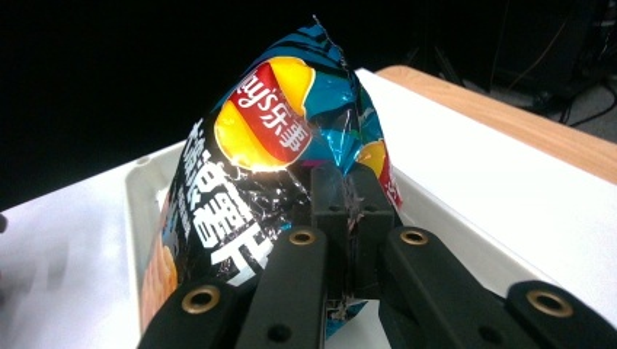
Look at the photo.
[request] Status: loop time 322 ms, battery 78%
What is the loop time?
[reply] 322 ms
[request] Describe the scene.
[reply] A black gripper holds a shiny, mostly black and blue bag of Lay's chips over a white tray. The tray sits on a white surface, with a wood-coloured edge to the right. The background is mostly dark.
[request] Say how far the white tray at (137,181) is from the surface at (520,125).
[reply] Around 16.1 inches
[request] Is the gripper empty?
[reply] No, it is holding a bag.
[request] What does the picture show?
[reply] A black gripper is gripping a Lay's chip bag above a white tray.
